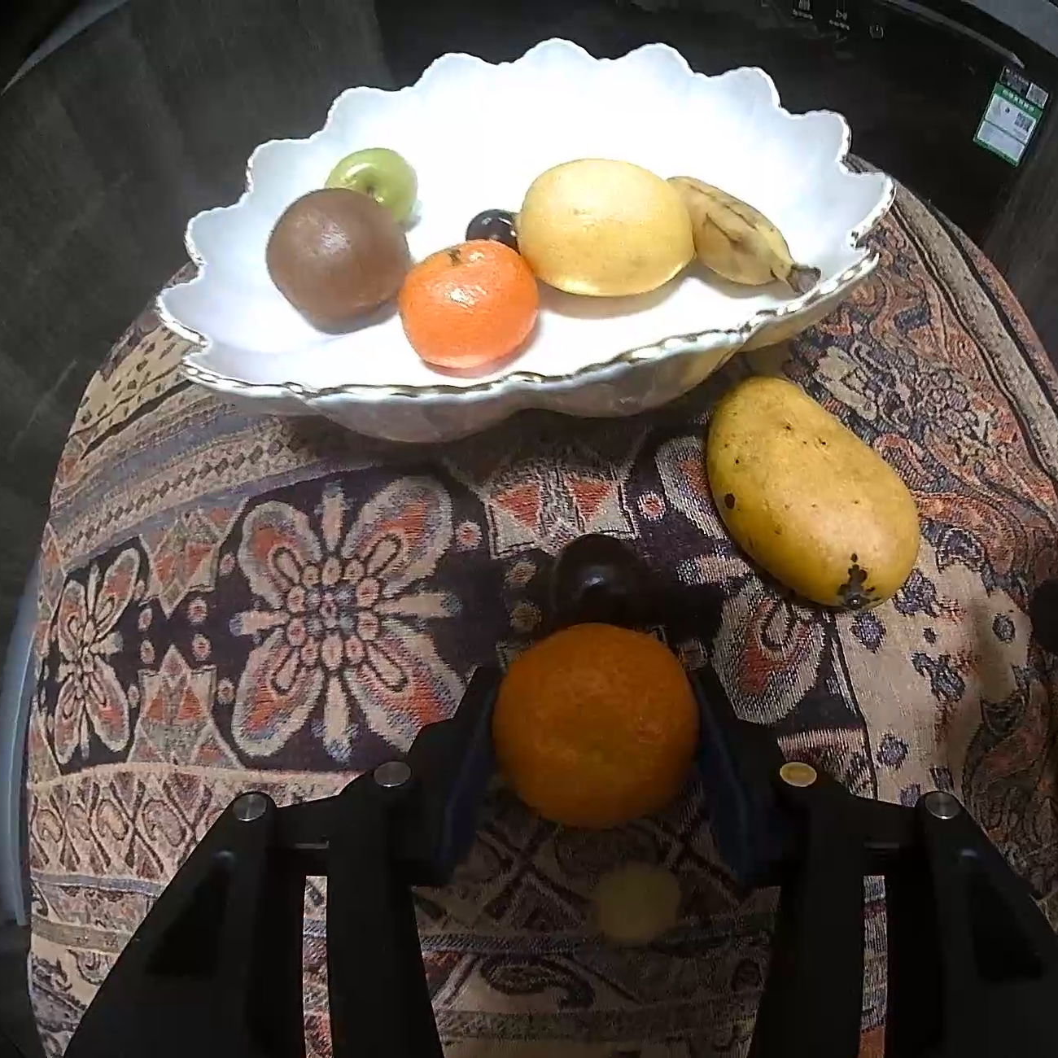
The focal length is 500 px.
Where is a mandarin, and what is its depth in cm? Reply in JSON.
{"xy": [597, 714], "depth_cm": 9.1}
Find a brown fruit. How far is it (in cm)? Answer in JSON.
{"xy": [335, 251], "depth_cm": 13.9}
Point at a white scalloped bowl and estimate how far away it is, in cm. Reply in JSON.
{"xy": [498, 130], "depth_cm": 19.9}
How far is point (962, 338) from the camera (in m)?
0.17
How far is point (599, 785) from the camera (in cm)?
8.9
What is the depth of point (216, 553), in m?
0.15
